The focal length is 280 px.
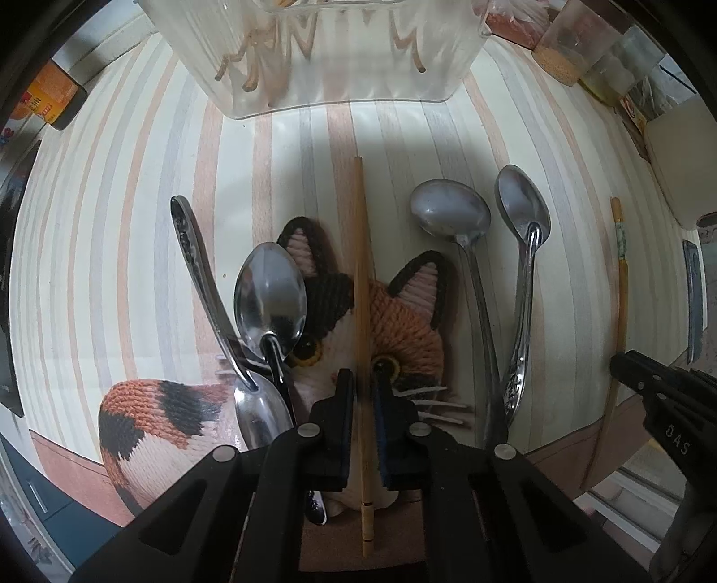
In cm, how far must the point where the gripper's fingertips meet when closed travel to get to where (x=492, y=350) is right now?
7.0

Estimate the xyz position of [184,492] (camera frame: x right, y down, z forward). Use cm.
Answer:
(-4.5, 4.8, 4.7)

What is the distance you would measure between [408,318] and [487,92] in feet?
0.562

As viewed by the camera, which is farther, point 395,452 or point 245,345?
point 245,345

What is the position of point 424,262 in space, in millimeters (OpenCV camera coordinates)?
(32, -20, 132)

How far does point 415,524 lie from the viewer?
5.02 inches

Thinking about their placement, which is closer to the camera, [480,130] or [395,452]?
[395,452]

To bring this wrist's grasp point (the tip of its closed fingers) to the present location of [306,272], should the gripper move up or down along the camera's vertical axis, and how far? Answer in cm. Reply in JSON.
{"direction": "up", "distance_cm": 5.0}

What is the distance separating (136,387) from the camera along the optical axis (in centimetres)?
12.2

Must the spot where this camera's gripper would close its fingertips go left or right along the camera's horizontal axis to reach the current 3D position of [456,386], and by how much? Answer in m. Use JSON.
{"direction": "right", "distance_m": 0.049}

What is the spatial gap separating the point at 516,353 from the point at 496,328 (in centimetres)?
2.0

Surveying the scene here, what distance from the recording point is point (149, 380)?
0.124 metres

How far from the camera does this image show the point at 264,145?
5.11 inches

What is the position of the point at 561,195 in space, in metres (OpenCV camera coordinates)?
(0.135, -0.073, 0.138)

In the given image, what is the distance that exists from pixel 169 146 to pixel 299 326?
151mm

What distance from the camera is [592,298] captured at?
0.451 feet

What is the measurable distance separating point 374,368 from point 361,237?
63 mm

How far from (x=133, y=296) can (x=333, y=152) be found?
0.145 metres

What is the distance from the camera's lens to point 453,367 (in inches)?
5.17

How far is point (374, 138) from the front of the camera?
0.133 m

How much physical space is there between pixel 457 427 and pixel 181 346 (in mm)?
156

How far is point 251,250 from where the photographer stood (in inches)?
5.08

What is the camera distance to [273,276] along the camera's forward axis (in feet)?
0.403

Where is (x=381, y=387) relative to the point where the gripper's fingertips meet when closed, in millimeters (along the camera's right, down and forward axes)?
(9, -2, -25)

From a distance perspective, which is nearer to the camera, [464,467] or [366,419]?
[464,467]
